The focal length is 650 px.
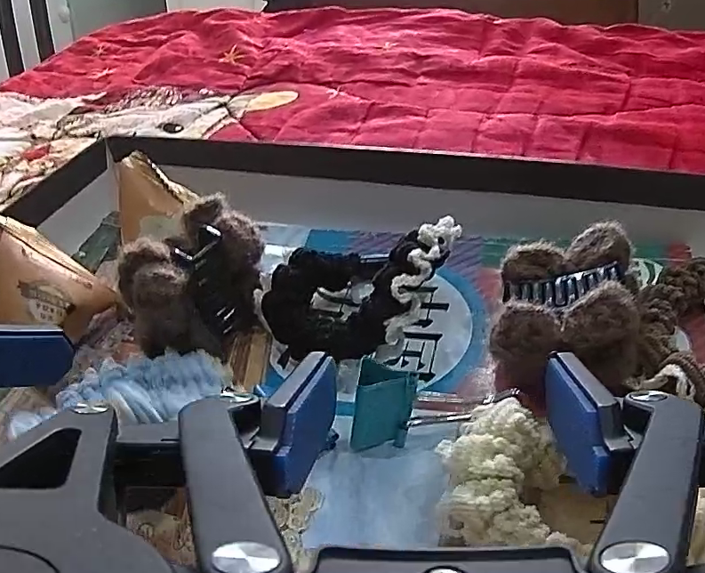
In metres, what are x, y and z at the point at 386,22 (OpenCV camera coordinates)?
(0.027, -0.240, 0.573)

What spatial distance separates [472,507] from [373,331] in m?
0.071

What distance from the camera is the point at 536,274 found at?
19.9cm

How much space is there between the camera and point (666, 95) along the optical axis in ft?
1.302

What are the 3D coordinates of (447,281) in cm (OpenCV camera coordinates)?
(3.5, -0.2, 24.6)

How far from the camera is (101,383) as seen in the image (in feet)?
0.624

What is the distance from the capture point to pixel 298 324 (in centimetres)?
21.4

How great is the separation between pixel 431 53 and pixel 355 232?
26.1 centimetres

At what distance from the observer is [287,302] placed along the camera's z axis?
218 millimetres

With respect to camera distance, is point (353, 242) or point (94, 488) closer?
point (94, 488)

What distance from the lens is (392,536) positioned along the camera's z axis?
0.163 m

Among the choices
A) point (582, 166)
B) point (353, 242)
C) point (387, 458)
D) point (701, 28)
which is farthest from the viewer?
point (701, 28)

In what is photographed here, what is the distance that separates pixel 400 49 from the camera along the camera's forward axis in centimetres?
49.9

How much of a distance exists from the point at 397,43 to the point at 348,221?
289 millimetres

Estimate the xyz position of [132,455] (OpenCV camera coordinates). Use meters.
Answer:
(-0.032, 0.025, 0.089)

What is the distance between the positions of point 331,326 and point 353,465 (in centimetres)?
4.5

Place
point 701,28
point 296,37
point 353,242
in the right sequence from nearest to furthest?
point 353,242
point 296,37
point 701,28

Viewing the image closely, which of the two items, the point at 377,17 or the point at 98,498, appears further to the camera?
the point at 377,17

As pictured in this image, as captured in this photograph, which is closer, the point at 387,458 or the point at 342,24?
the point at 387,458

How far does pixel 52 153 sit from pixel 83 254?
0.550ft

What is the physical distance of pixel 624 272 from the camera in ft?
0.633

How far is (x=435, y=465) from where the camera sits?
18.0cm

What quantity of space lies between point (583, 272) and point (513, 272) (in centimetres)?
2.2
